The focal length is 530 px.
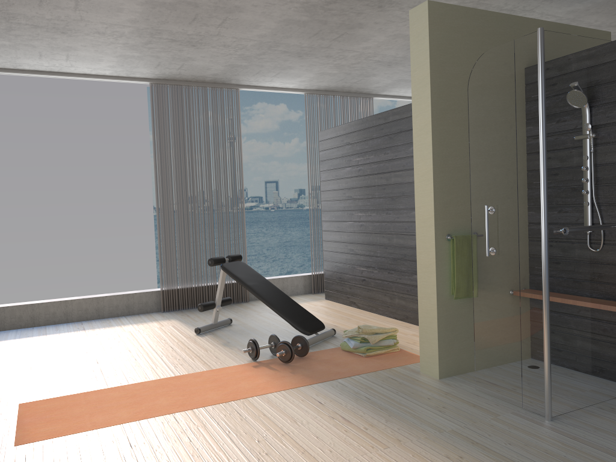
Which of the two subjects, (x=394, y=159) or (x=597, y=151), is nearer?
(x=597, y=151)

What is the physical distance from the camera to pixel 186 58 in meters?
5.45

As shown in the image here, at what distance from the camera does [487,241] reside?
3103 millimetres

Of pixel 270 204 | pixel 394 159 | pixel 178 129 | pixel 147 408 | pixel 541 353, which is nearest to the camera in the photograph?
pixel 541 353

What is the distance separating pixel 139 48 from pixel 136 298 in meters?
2.86

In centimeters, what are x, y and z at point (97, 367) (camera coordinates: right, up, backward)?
(-166, -108, -420)

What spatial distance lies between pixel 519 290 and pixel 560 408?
664 mm

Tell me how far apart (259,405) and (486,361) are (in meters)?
1.41

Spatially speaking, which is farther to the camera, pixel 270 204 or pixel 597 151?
pixel 270 204

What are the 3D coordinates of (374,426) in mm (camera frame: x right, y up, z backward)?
(359, -1055, -2882)

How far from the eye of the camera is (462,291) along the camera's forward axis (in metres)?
3.59

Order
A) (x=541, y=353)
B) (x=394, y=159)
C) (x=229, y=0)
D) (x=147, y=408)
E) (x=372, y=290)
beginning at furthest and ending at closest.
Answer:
1. (x=372, y=290)
2. (x=394, y=159)
3. (x=229, y=0)
4. (x=147, y=408)
5. (x=541, y=353)

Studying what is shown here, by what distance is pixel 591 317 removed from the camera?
2987 millimetres

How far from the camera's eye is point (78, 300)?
19.8 ft

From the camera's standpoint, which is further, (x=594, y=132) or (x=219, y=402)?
(x=219, y=402)

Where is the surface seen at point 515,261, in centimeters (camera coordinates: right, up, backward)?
(116, -17, -299)

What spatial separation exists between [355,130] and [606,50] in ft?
10.5

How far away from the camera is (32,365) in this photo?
434 centimetres

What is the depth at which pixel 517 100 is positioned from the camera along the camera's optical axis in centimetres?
292

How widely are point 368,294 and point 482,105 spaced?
125 inches

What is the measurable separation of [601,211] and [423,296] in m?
1.23

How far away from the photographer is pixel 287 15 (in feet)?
14.3

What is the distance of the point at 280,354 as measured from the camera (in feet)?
13.2
